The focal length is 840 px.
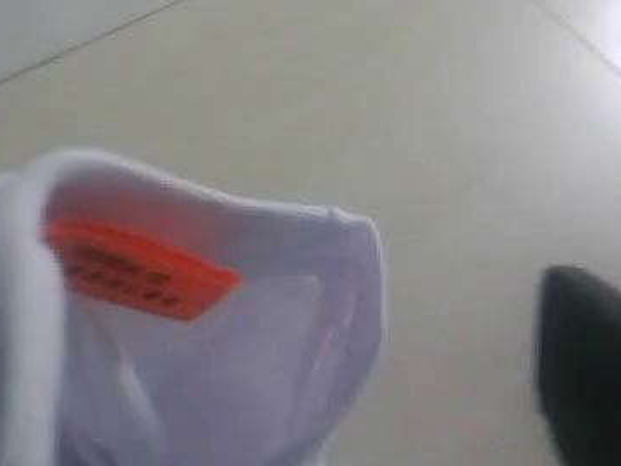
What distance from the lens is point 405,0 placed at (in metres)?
0.718

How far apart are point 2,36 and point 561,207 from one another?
1.381 feet

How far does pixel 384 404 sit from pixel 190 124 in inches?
8.54

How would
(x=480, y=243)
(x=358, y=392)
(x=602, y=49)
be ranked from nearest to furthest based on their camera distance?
(x=358, y=392), (x=480, y=243), (x=602, y=49)

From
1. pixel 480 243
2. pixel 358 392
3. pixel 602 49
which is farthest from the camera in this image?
pixel 602 49

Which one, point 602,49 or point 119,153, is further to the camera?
point 602,49

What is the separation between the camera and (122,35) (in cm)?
58.3

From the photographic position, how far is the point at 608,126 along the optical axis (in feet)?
2.400

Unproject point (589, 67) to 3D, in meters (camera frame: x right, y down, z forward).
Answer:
(0.255, -0.151, 0.766)

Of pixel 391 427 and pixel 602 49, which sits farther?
pixel 602 49

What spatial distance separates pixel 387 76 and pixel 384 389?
0.849ft

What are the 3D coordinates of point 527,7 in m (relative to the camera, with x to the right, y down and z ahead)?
(0.205, -0.212, 0.781)

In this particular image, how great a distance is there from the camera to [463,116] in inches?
26.31

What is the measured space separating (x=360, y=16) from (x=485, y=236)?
0.697ft

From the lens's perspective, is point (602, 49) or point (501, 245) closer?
point (501, 245)

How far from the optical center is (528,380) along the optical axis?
561 millimetres

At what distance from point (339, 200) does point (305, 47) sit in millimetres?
139

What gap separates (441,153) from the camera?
63.8 centimetres

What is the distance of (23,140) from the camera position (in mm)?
514

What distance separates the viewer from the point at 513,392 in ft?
1.806

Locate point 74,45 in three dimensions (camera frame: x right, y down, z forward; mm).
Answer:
(-160, -127, 564)

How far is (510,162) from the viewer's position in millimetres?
662

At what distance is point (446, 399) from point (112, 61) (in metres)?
0.309
